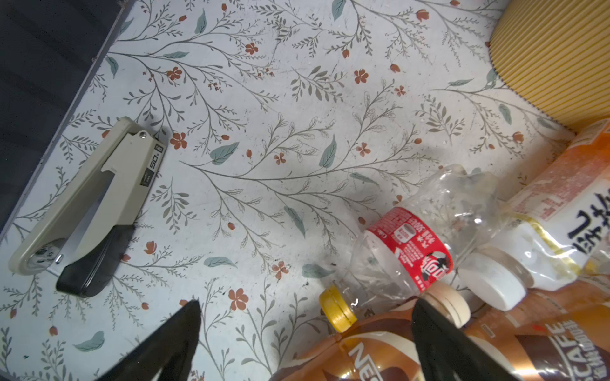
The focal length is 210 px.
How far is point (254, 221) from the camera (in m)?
0.213
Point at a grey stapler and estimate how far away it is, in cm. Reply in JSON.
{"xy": [75, 245], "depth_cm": 18.9}
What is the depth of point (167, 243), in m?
0.210
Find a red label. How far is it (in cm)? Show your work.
Location: (418, 248)
Endpoints: (398, 258), (431, 230)
Apparent size = √((431 - 398)² + (258 - 230)²) = 43 px
True size ≈ 3.0 cm
Distance = focal length · true size / apparent size = 210 · 3.0 / 43 = 14.7 cm
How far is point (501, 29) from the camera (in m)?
0.224
